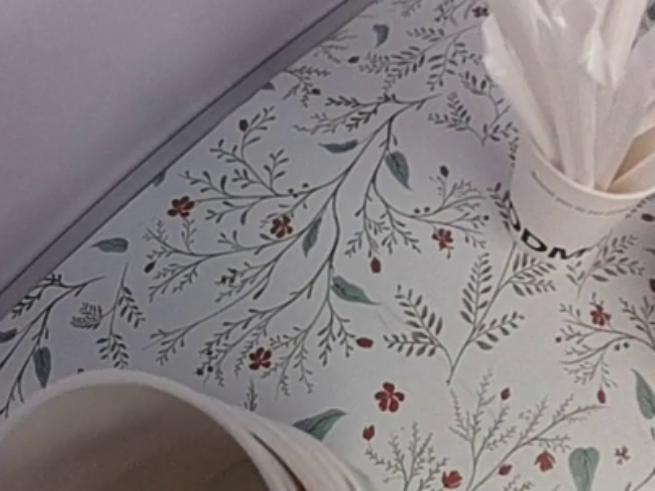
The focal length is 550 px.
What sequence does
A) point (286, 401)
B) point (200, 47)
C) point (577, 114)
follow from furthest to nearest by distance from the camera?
point (200, 47)
point (286, 401)
point (577, 114)

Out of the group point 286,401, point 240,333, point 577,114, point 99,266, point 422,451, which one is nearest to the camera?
point 577,114

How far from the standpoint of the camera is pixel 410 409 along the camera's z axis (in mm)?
308

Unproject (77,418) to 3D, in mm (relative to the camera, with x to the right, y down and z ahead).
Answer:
(-56, 39, 112)

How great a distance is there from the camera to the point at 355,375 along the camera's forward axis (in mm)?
320

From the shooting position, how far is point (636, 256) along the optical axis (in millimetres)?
331

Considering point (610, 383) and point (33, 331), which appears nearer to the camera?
point (610, 383)

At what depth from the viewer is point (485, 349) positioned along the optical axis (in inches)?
12.53

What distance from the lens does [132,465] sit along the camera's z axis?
0.14 m

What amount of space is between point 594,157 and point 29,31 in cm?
30.8

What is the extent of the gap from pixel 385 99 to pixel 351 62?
47 mm

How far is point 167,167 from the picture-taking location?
0.40 m

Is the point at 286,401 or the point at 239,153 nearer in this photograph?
the point at 286,401

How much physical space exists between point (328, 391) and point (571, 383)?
0.15 meters

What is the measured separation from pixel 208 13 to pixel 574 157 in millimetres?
282

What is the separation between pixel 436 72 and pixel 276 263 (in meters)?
0.20

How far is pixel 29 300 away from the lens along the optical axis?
1.188 ft

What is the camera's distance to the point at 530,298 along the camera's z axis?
12.93 inches

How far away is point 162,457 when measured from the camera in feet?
0.48

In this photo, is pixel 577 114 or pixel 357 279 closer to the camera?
pixel 577 114

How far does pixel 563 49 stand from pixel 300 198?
244 mm

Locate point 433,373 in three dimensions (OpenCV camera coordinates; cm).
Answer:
(6.3, 7.5, 31.6)

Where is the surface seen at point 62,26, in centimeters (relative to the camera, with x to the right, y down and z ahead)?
(-16.0, -13.5, 29.3)
